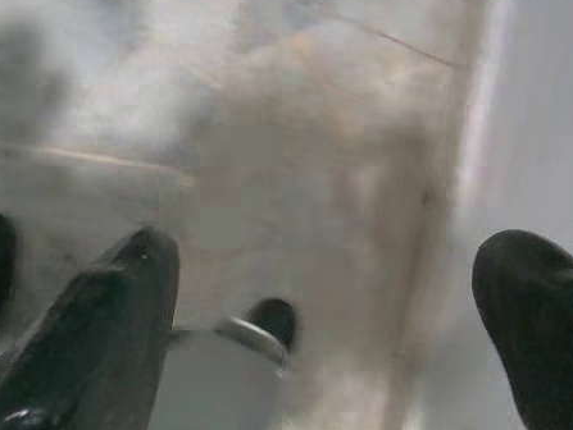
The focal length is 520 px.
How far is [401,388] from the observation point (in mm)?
626

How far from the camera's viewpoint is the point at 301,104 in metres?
0.667

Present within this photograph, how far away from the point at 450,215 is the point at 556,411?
0.547 m

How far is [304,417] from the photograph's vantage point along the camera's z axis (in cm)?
63.0

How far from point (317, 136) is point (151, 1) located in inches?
10.74

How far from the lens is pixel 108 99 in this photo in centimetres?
65.3

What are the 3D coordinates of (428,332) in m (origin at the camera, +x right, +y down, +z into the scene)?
(0.161, 0.133, 0.588)

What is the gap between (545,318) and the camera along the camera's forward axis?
77 mm

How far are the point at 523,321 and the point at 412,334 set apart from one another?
0.573 m

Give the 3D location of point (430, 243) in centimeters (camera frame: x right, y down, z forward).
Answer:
(17.7, 3.6, 64.3)

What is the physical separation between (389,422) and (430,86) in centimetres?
42.6

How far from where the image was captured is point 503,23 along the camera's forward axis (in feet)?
1.941

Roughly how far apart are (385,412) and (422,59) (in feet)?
1.473

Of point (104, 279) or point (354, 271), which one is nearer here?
point (104, 279)

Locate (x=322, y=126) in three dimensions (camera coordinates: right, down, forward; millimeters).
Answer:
(45, -113, 666)

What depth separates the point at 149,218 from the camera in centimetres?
64.5

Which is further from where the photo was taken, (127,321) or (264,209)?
(264,209)

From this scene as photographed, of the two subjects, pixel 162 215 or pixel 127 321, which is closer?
pixel 127 321

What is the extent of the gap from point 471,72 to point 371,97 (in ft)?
0.405

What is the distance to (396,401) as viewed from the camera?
0.627 m

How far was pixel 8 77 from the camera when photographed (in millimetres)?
651
